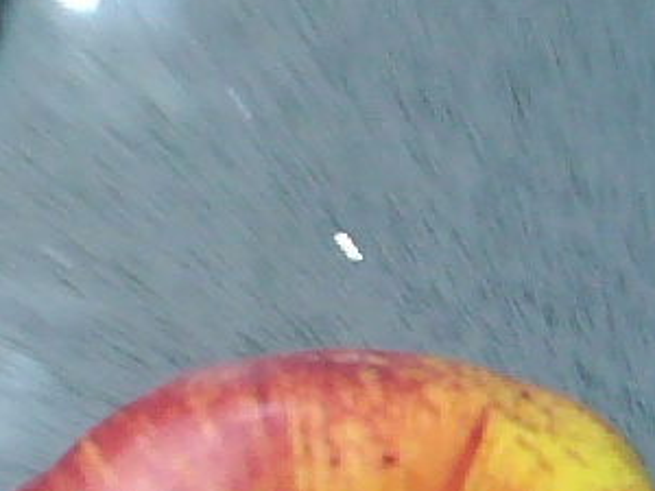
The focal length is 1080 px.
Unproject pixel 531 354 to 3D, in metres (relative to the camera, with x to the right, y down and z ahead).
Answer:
(0.068, 0.036, 0.354)

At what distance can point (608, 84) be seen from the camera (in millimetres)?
405

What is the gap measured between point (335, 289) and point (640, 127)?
0.130 m

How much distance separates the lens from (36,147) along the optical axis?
38.6 cm

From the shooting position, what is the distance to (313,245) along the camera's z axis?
371 mm

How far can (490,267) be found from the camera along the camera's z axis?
0.369 meters

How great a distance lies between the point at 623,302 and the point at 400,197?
0.085m

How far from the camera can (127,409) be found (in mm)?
91

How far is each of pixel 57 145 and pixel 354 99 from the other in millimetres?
108

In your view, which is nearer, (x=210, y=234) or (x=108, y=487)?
(x=108, y=487)

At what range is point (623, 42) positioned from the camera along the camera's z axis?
1.358 ft

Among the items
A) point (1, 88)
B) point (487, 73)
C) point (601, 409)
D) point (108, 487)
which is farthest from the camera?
point (487, 73)

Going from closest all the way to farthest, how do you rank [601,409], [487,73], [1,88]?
1. [601,409]
2. [1,88]
3. [487,73]

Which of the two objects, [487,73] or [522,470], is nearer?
[522,470]

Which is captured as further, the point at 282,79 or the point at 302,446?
the point at 282,79

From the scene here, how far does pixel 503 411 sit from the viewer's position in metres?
0.090

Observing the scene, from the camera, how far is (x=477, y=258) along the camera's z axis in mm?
370

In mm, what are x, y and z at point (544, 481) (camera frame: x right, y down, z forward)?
(18, 19, 86)

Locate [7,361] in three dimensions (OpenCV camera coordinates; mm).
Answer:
(-103, 38, 348)

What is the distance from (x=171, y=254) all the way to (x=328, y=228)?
0.180ft

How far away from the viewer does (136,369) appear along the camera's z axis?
34.8 centimetres

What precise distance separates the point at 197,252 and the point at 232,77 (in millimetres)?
73
